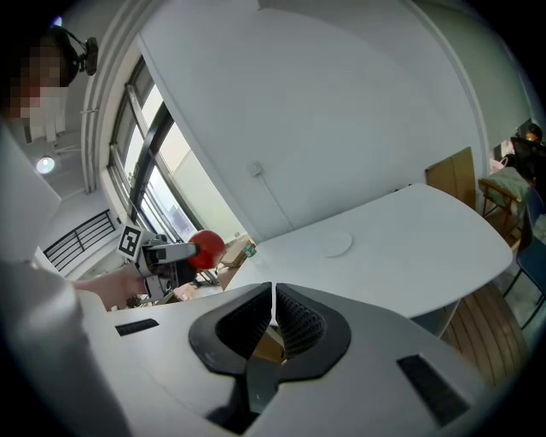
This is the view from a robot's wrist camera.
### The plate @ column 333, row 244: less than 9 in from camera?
no

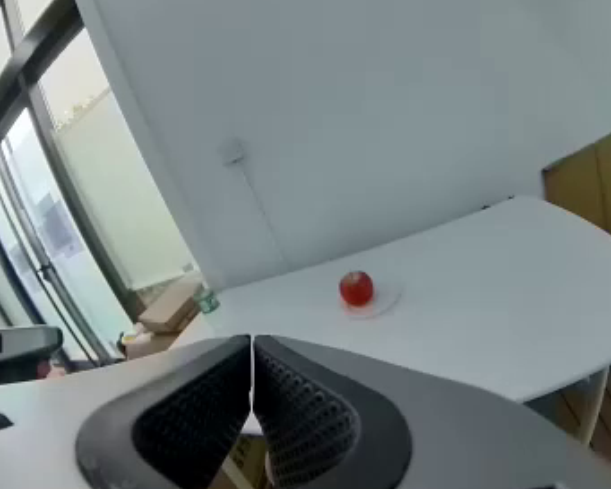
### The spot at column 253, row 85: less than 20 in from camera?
no

